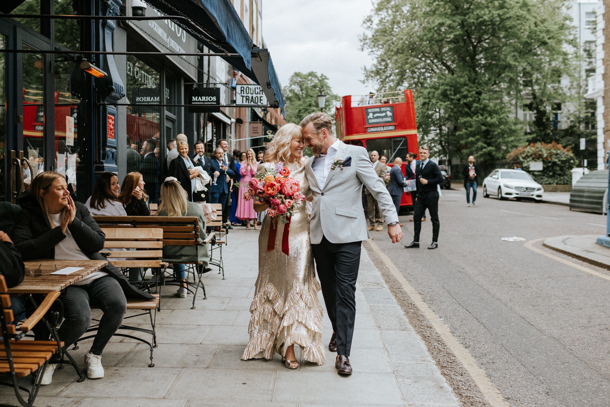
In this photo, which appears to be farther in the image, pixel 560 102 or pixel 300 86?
pixel 300 86

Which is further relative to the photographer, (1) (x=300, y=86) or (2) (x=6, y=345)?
(1) (x=300, y=86)

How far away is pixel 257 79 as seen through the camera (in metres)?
8.62

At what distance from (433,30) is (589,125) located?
25963 millimetres

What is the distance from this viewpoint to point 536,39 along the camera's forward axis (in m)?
39.8

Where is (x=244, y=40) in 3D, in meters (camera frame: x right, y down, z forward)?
(-0.68, -1.83, 6.23)

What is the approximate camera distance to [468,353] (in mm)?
4770

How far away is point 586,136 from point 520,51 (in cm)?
2008

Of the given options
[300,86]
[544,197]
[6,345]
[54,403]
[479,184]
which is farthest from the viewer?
[300,86]

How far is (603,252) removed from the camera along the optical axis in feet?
32.1

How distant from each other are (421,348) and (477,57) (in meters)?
42.6

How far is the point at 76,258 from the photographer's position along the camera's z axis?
433 cm

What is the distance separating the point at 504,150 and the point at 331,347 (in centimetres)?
4272

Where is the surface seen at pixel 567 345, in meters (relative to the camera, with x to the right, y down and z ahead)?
(2.35, 1.27, 4.97)

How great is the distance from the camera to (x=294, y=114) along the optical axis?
6831 cm

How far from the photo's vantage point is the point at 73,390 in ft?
12.1

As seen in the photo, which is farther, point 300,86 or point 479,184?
point 300,86

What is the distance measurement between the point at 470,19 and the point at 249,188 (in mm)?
38772

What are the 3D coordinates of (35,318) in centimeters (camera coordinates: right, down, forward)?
(-146, 62, 302)

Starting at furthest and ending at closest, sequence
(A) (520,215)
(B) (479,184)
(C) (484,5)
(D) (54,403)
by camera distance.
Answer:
(B) (479,184)
(C) (484,5)
(A) (520,215)
(D) (54,403)

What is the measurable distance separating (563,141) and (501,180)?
108 feet

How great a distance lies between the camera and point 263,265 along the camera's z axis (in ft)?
14.6

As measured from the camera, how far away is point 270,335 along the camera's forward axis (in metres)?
4.34
